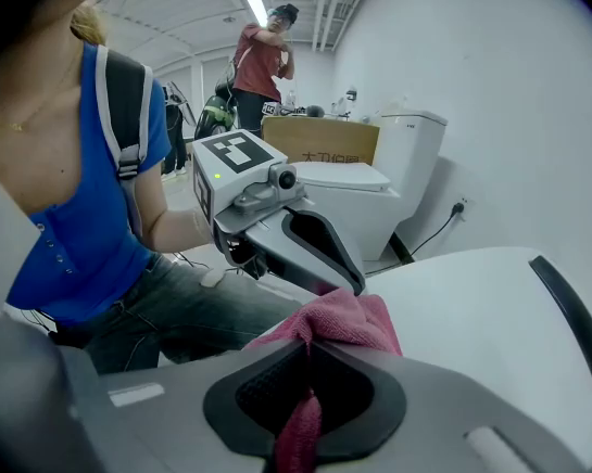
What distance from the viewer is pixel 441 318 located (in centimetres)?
10.3

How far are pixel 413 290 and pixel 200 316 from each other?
370mm

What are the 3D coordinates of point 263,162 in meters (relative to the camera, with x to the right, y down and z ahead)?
(-0.032, -0.072, 0.153)

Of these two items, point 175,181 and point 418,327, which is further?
point 175,181

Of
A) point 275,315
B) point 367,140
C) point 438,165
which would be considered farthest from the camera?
point 367,140

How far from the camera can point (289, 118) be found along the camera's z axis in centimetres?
81.8

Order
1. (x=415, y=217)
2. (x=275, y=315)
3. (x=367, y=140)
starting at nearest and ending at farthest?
(x=275, y=315) < (x=415, y=217) < (x=367, y=140)

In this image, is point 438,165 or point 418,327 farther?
point 438,165

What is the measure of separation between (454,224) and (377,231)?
33.4 cm

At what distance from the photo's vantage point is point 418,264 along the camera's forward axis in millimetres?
159

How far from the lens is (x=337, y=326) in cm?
9.4

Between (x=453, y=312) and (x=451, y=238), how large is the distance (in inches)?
24.89

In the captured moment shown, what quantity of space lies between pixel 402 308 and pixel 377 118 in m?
1.005

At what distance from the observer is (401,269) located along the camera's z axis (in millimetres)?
156

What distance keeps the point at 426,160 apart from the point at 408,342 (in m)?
0.681

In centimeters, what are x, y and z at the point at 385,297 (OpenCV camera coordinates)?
(8.2, 5.6, 13.2)

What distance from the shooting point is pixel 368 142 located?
84.1cm

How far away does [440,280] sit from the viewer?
0.135 metres

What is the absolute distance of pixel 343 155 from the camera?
3.025ft

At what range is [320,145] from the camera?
90.1 cm

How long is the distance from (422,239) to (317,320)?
0.849 m

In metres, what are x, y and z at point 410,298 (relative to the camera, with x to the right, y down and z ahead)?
(0.107, 0.057, 0.126)
